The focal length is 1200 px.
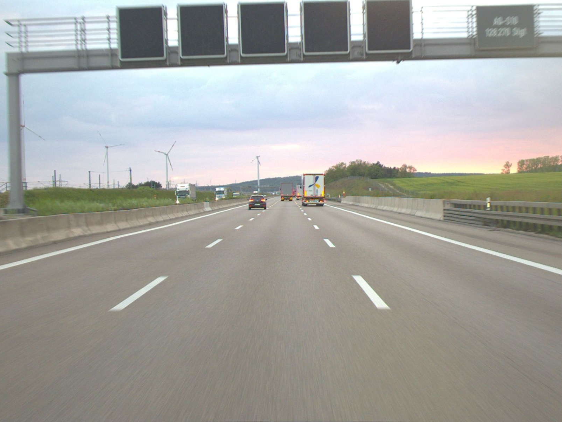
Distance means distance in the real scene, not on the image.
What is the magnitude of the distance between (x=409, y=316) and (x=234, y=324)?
2.53 meters

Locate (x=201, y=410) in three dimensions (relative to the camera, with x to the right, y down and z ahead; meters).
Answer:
(-0.59, 1.48, 8.99)

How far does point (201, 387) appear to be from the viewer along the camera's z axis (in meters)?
10.1

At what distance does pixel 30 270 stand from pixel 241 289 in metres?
7.86

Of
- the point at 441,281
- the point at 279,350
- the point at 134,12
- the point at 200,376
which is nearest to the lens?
the point at 200,376

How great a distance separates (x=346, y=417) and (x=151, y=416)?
56.1 inches

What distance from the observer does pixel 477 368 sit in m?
11.2

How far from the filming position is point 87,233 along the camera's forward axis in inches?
1617

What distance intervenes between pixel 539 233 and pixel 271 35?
1461 centimetres

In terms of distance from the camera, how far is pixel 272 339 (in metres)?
13.6

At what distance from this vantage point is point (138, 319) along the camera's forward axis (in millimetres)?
15620

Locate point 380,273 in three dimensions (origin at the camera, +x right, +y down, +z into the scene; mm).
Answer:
(2075, 1289, 25149)

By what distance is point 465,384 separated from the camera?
10.3m

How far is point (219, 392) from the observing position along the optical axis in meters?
9.92

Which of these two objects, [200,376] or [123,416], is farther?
[200,376]

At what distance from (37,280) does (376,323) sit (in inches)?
392

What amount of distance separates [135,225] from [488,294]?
35.0 meters

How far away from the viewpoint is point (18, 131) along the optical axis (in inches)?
1439

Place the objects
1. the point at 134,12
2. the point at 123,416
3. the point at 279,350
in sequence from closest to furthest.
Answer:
the point at 123,416 < the point at 279,350 < the point at 134,12

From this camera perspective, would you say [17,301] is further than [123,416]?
Yes

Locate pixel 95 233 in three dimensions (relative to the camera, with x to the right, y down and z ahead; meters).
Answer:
(-6.53, 0.79, 42.35)

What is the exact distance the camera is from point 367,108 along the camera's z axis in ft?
119
